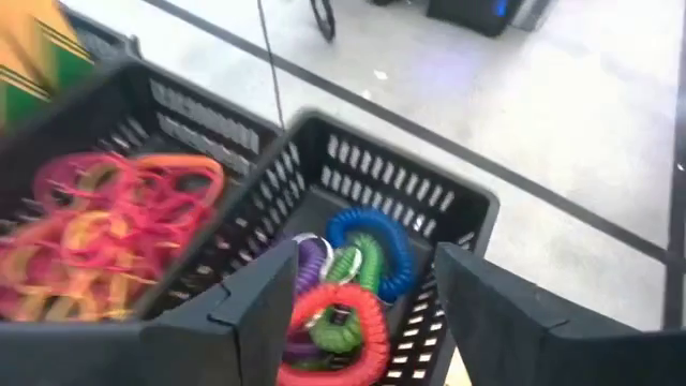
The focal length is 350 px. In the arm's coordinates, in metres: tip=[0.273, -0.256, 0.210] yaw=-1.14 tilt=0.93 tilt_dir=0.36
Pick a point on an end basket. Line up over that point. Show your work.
End basket: pixel (417, 198)
Spot straight below the gripper: (355, 295)
Offset right in the image ≈ 0.038 m
Offset up in the image ≈ 0.059 m
Image right, in the arm's axes = (cos(yaw), sin(yaw)) = (cos(-1.14), sin(-1.14)) = (0.418, -0.909)
Image up, in the arm's axes = (-sin(yaw), cos(yaw)) = (0.909, 0.418)
Move = offset right × image right + offset up × image up = 0.038 × (0.418, -0.909) + 0.059 × (0.909, 0.418) = (0.070, -0.010) m
New position = tip + move = (0.273, -0.256) + (0.070, -0.010) = (0.343, -0.266) m
Distance to move = √(0.070² + (-0.010)²) = 0.071 m
Already lined up (within 0.02 m)? 0.071 ≥ 0.02, so no
